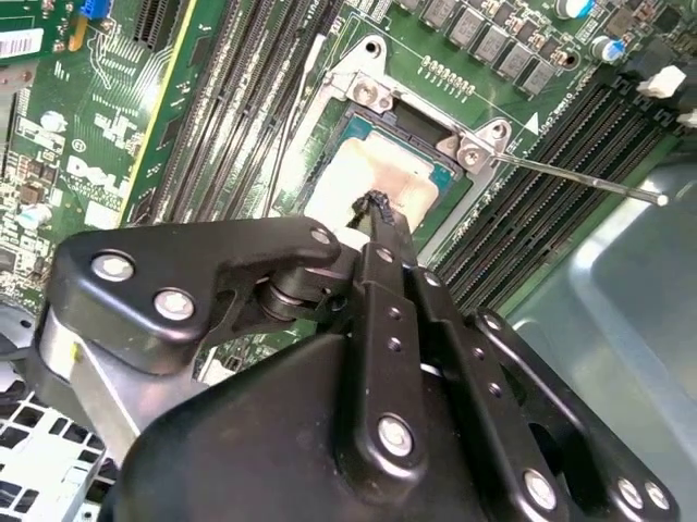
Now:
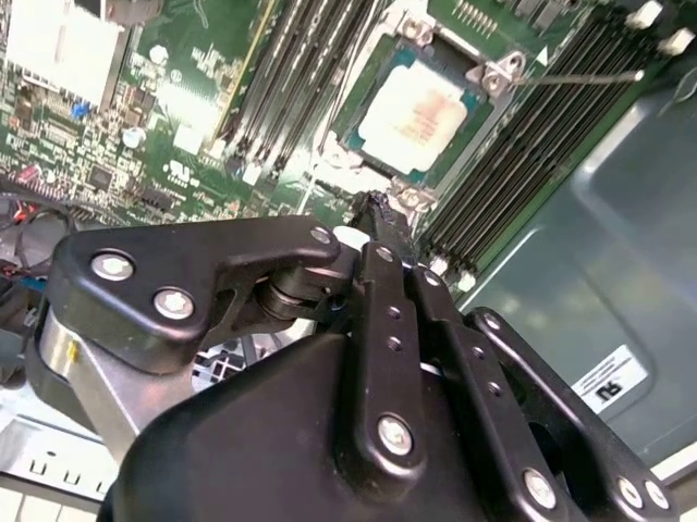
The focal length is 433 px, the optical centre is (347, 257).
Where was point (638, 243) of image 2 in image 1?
[653, 380]
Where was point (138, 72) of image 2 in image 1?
[32, 141]
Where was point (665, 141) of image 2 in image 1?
[688, 239]
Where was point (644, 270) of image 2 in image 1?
[661, 425]
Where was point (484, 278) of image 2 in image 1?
hidden
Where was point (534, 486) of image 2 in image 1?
on the gripper
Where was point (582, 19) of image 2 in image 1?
[581, 80]
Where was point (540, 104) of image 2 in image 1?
[530, 180]
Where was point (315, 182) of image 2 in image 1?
hidden
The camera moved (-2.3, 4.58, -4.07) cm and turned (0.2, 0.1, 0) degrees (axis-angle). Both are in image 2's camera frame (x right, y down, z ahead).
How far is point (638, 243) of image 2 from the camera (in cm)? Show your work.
Same point in image 1: (653, 380)
Lens distortion: small
Corrected for the turn = (653, 380) rotated by (-0.2, -0.1, 0) degrees = (652, 381)
Parallax in y = 381 - 243 = 138 px
Pixels from centre = 381 - 257 = 124 px
Depth = (focal length · move down - pixels from centre · move ahead) / parallax = (433 · 4.58 - 124 · (-4.07)) / 138 = (1983.14 - (-504.68)) / 138 = 2487.82 / 138 = 18.0 cm
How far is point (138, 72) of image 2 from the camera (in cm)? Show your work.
Same point in image 1: (32, 141)
Lens distortion: small
Corrected for the turn = (32, 141) rotated by (-0.2, -0.1, 0) degrees = (31, 142)
Parallax in x = 31 - 138 = -107 px
Pixels from centre = 31 - 347 = -316 px
Depth = (focal length · move right - pixels from centre · move ahead) / parallax = (433 · (-2.3) - (-316) · (-4.07)) / (-107) = (-995.9 - 1286.12) / (-107) = -2282.02 / (-107) = 21.3 cm
